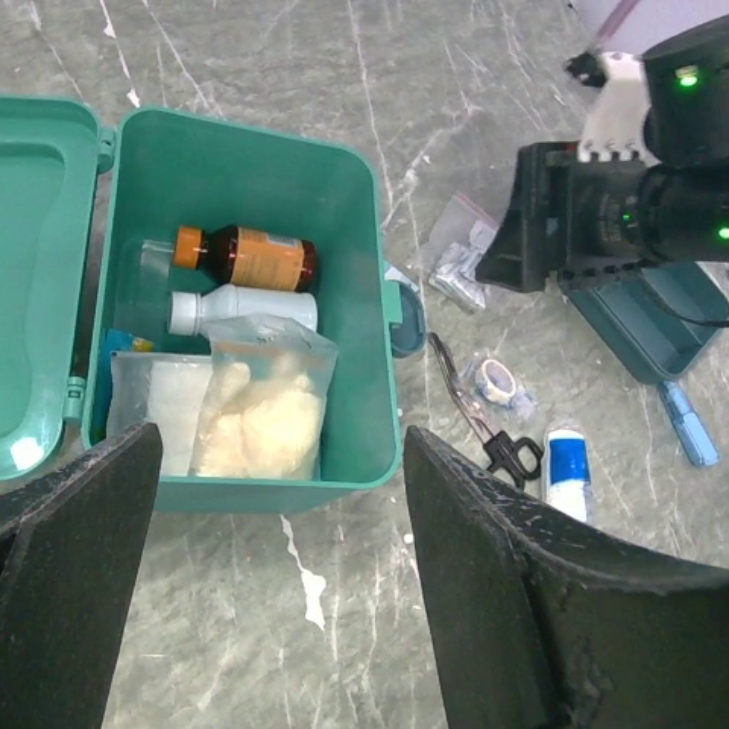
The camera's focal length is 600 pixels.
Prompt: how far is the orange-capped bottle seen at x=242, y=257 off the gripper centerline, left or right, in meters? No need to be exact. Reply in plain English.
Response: Measured sideways from the fingers, the position of the orange-capped bottle seen at x=242, y=257 is 0.05 meters to the left.

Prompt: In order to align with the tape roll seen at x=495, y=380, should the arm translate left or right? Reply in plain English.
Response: Measured against the claw, the tape roll seen at x=495, y=380 lies right.

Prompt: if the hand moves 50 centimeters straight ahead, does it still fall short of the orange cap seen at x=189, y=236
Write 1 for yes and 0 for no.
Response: 0

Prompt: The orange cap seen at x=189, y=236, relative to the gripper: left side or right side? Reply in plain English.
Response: To center on the orange cap seen at x=189, y=236, the arm must translate left.

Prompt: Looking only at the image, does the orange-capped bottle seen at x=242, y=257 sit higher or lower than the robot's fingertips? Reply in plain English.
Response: In the image, the orange-capped bottle seen at x=242, y=257 appears higher than the robot's fingertips.

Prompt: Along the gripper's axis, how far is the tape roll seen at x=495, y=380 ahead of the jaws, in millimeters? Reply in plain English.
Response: In the pointing direction, the distance still to close between the jaws and the tape roll seen at x=495, y=380 is 222 millimeters.

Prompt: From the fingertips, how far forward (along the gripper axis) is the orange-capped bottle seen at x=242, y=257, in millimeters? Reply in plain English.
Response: The approach-axis offset between the TCP and the orange-capped bottle seen at x=242, y=257 is 244 millimeters.

